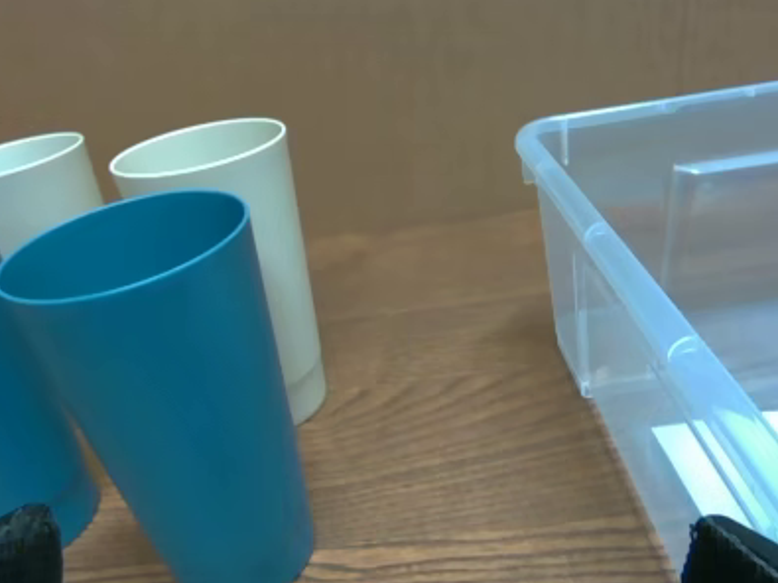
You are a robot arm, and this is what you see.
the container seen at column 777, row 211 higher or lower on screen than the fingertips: higher
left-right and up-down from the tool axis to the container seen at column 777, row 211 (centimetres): 25.0 to the right, 4.7 down
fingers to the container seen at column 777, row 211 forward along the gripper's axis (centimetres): 31.5
